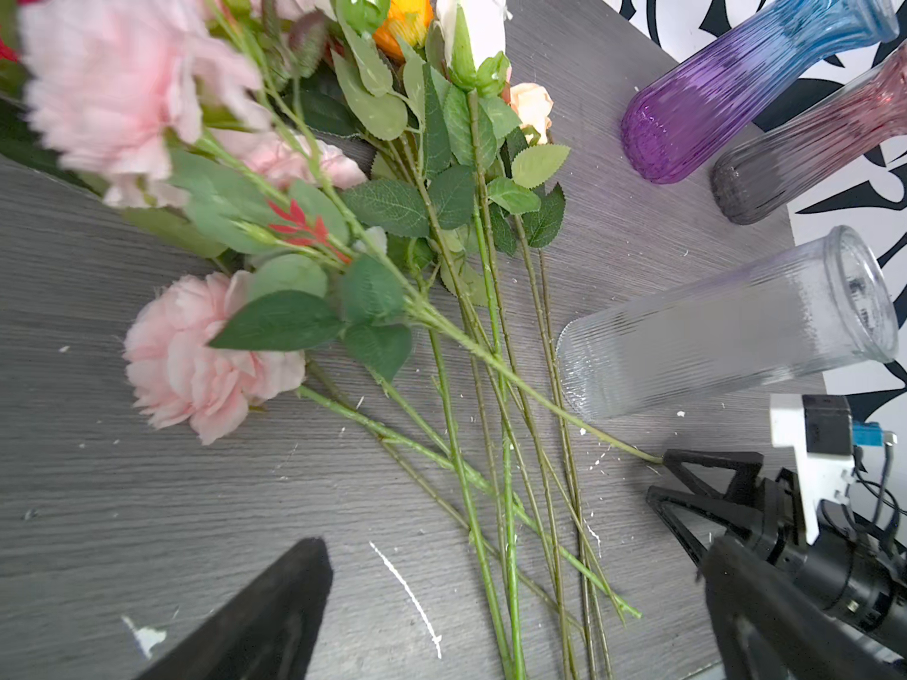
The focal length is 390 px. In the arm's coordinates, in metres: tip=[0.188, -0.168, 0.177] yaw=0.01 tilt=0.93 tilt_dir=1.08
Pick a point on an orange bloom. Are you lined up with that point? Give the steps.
Orange bloom: pixel (409, 27)
Spot straight below the gripper: (348, 514)
Gap right in the image ≈ -0.006 m, ignoring height (the point only appears right of the landing spot because of the viewpoint)
Gap up in the image ≈ 0.296 m
Image right, in the arm's axes = (cos(yaw), sin(yaw)) = (cos(0.01), sin(0.01)) = (1.000, 0.010)
Image up, in the arm's axes = (-sin(yaw), cos(yaw)) = (-0.010, 1.000)
Move = gap right × image right + gap up × image up = -0.006 × (1.000, 0.010) + 0.296 × (-0.010, 1.000) = (-0.009, 0.296) m
New position = tip + move = (0.188, -0.168) + (-0.009, 0.296) = (0.179, 0.128) m
Distance to move = √((-0.009)² + 0.296²) = 0.296 m
Lined up (within 0.02 m)? 0.296 ≥ 0.02, so no
